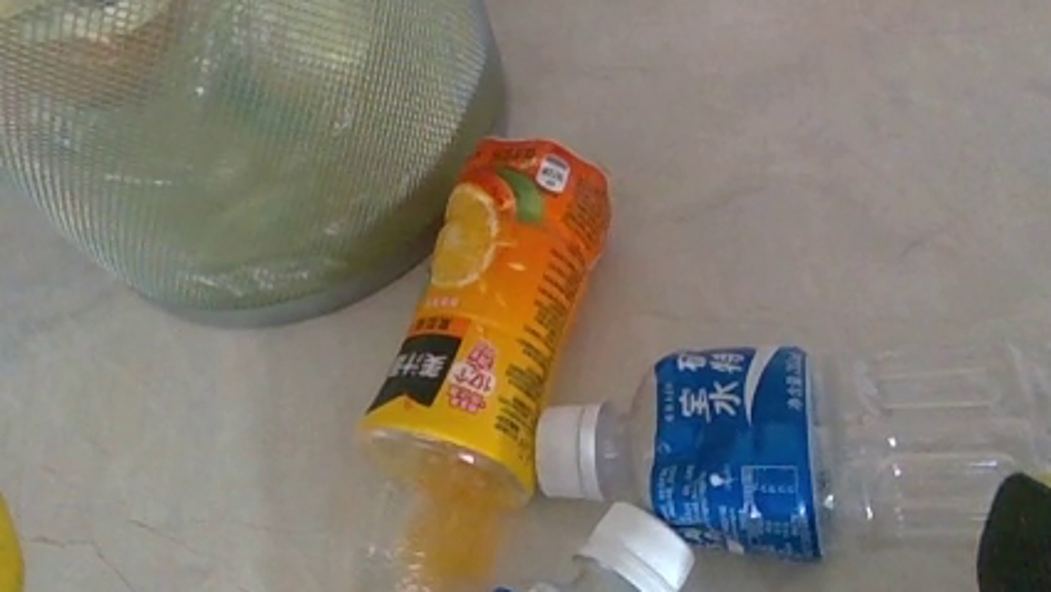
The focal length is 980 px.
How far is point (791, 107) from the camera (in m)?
0.42
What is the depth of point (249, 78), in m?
0.30
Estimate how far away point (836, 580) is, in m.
0.31
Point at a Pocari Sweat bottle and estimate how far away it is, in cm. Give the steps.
Position in the image: (774, 452)
Edges: (809, 355), (809, 558)
Span in pixels = 558 - 355 = 203 px
True span ≈ 5.9 cm
Depth = focal length * true span / span in pixels = 980 * 5.9 / 203 = 28.5 cm
